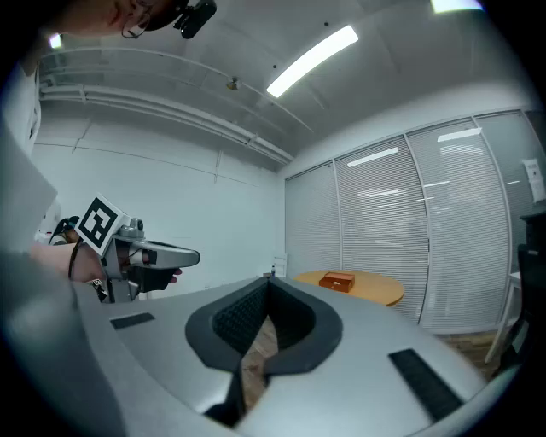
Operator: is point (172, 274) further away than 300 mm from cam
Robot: no
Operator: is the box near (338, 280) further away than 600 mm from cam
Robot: yes
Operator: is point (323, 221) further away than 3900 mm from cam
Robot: no
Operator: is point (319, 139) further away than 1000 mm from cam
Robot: yes
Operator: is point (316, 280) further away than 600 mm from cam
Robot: yes
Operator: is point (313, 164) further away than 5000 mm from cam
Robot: no
